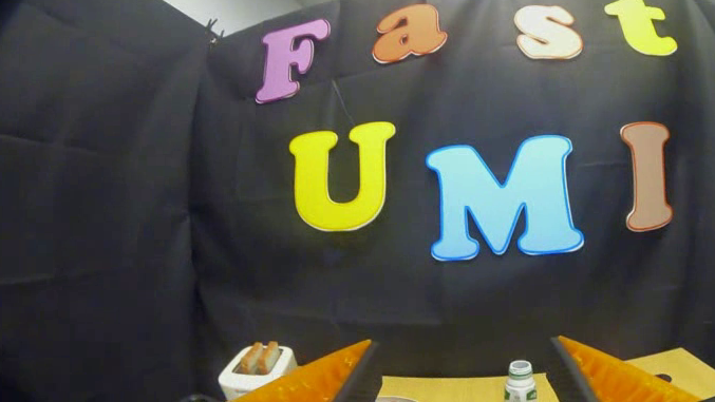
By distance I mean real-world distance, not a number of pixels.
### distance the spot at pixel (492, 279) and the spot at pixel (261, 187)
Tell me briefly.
Roughly 0.708 m in a straight line.

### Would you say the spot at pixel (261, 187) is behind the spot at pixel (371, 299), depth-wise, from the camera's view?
yes

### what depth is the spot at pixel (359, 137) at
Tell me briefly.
About 0.895 m from the camera.

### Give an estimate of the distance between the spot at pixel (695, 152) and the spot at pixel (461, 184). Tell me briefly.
Around 0.614 m, point to point.

